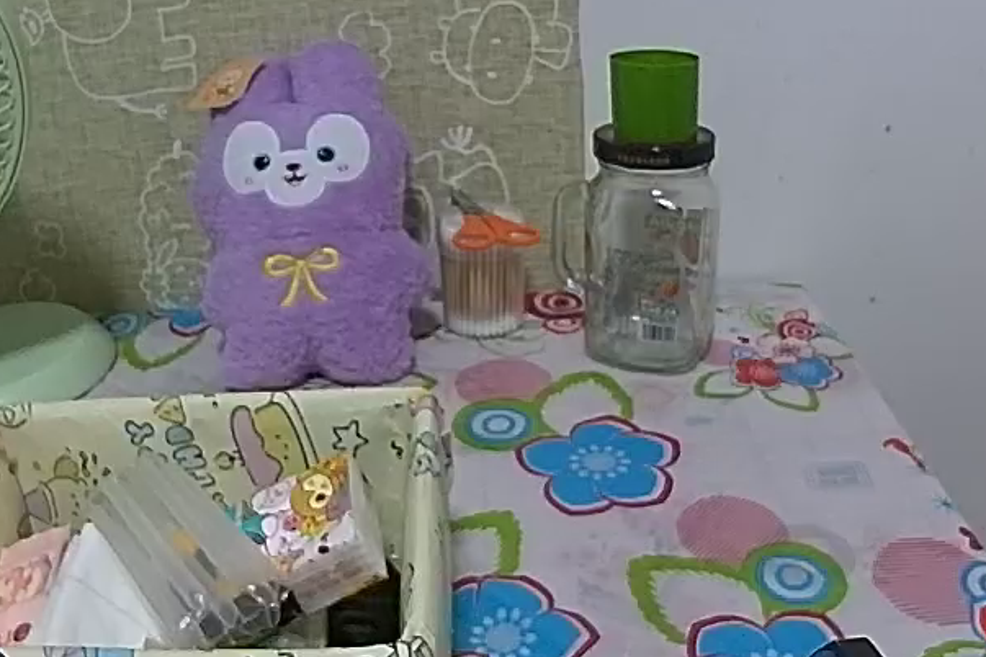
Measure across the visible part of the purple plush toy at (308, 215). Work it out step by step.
Physical size ~ 12.2 cm
Edge pixels: (205, 225), (402, 206)
Size in pixels = sqrt((402 - 205)**2 + (225 - 206)**2) = 198 px
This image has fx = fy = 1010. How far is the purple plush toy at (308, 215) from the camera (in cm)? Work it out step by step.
Depth = focal length * physical size / size in pixels = 1010 * 12.2 / 198 = 62.2 cm
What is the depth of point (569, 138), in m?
0.678
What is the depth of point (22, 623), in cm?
34.3
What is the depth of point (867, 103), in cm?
65.1
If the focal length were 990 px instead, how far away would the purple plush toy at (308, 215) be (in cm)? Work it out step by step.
Depth = focal length * physical size / size in pixels = 990 * 12.2 / 198 = 61.0 cm
